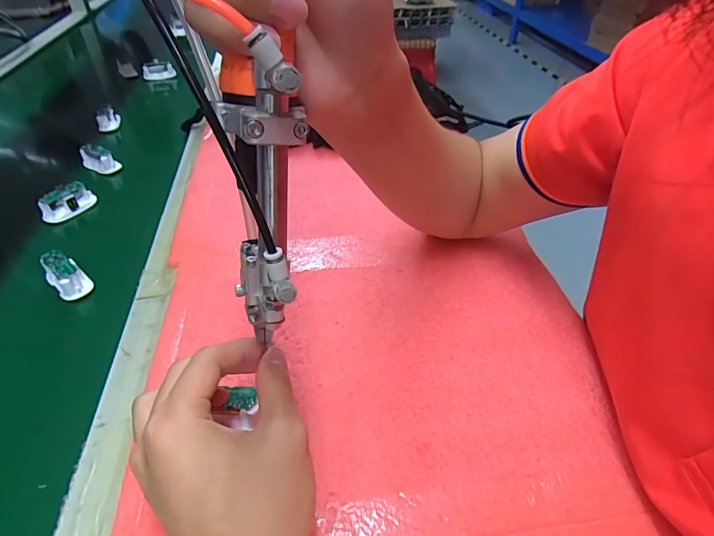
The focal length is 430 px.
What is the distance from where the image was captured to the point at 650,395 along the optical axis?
0.259 m

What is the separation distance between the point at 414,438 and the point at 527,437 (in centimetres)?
7.6

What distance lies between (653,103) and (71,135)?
169.4 cm

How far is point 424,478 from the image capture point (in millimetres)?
266

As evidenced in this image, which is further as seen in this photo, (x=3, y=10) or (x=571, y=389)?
(x=3, y=10)

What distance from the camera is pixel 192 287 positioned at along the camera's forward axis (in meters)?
0.386

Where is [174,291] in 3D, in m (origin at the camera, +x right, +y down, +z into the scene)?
(-0.164, 0.021, 0.383)

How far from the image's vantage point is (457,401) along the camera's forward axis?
30.6cm

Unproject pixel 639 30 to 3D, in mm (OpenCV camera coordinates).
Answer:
(174, -146, 263)

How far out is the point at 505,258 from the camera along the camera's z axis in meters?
0.420

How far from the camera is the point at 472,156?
348mm

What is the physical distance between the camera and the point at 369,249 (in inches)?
16.88

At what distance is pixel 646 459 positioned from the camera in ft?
0.845

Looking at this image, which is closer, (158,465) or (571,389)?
(158,465)

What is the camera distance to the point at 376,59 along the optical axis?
0.197 m

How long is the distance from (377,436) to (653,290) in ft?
0.630

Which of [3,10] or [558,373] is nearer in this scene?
[558,373]

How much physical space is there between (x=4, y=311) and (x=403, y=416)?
0.946 m

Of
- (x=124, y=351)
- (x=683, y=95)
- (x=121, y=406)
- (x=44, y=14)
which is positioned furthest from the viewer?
(x=44, y=14)

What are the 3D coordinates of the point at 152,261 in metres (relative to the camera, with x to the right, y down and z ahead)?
(-0.200, -0.006, 0.417)

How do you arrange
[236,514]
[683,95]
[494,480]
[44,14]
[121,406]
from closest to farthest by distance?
[236,514]
[683,95]
[494,480]
[121,406]
[44,14]

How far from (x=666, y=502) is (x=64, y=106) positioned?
5.546ft

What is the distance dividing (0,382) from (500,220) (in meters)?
0.961
